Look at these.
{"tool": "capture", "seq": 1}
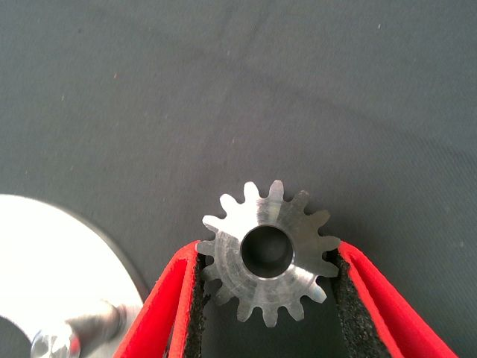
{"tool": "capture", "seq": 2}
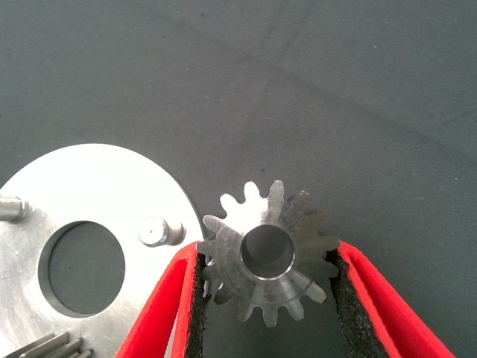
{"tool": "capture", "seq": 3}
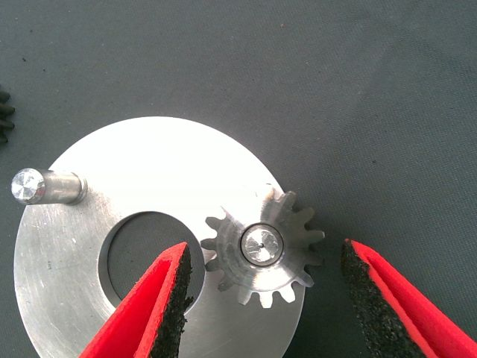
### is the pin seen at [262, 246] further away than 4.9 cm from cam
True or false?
True

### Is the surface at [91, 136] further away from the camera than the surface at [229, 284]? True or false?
True

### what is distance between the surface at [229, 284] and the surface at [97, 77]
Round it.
Around 12 cm

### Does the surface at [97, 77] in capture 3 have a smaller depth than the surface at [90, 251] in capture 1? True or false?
False

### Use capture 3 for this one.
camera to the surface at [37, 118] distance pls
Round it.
Around 14 cm

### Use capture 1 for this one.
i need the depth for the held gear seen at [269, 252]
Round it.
Around 9 cm

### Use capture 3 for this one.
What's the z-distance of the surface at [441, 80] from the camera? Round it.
Around 13 cm

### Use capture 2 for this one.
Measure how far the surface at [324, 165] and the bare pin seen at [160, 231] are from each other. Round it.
Around 9 cm

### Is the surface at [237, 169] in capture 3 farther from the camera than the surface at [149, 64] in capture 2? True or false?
False

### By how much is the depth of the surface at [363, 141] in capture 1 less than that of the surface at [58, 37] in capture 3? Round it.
4 cm

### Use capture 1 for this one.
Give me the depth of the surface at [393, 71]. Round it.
Around 11 cm

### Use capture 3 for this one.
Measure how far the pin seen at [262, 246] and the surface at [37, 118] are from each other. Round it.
Around 13 cm

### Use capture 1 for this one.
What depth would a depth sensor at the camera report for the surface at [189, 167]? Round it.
Around 11 cm

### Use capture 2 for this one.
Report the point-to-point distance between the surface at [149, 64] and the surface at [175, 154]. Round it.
Around 6 cm

